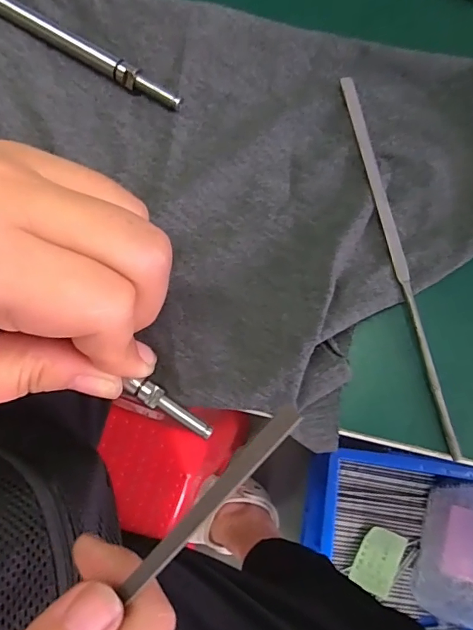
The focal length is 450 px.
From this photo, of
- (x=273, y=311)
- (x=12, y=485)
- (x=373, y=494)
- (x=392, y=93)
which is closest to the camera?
(x=273, y=311)

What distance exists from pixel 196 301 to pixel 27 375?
0.06 metres

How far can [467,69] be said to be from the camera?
0.17 metres

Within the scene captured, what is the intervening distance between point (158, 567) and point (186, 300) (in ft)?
0.28

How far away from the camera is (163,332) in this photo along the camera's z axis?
6.03 inches

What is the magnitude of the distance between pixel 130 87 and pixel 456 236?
0.13 m

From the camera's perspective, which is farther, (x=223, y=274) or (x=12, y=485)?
(x=12, y=485)

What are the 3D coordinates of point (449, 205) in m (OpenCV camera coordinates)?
(0.077, -0.039, 0.163)

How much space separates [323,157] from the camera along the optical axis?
16.7cm

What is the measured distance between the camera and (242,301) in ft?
0.51

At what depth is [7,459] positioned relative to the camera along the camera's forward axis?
0.26 meters

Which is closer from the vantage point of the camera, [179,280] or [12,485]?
[179,280]

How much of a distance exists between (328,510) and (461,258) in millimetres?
577

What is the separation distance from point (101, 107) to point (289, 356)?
119mm

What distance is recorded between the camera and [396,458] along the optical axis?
0.66 meters

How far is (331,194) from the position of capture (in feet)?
0.54

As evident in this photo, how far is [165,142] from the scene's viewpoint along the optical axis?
16.9cm

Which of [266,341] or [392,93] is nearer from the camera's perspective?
[266,341]

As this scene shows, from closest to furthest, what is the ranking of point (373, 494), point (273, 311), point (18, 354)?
point (18, 354)
point (273, 311)
point (373, 494)

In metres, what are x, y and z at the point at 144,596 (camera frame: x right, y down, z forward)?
(-0.029, 0.090, 0.145)

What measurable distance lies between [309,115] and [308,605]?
40.0 cm

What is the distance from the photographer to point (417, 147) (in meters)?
0.17

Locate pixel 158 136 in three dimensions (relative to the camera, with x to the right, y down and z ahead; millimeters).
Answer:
(-29, -67, 170)
